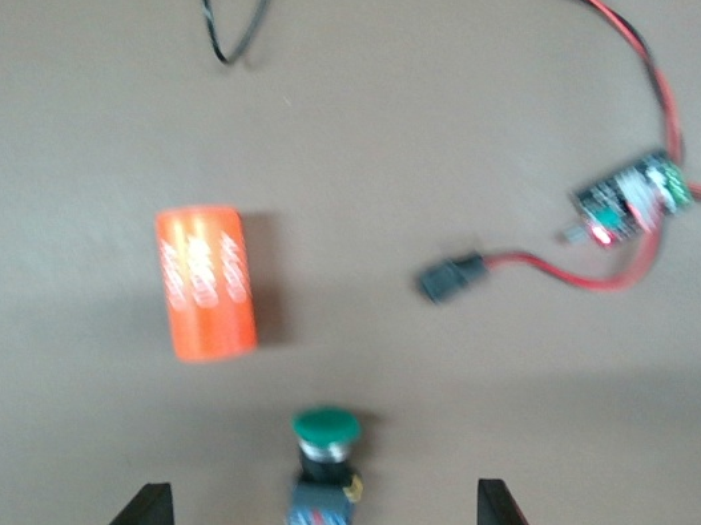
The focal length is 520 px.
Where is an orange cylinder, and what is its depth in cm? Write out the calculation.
Position in the image: (201, 238)
Endpoints: (196, 207), (217, 357)
Size in the image = √((217 − 196)² + (357 − 207)²) = 151 px
Real size ≈ 8.2 cm
Distance = focal length × real size ÷ size in the image = 520 × 8.2 ÷ 151 = 28.2 cm
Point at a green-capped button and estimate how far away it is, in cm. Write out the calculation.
Position in the image: (319, 425)
Endpoints: (295, 430), (358, 422)
Size in the image = √((358 − 295)² + (430 − 422)²) = 64 px
Real size ≈ 3.7 cm
Distance = focal length × real size ÷ size in the image = 520 × 3.7 ÷ 64 = 30.1 cm
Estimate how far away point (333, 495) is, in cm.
29.3
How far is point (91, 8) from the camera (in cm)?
30.9
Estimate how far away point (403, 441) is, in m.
0.31
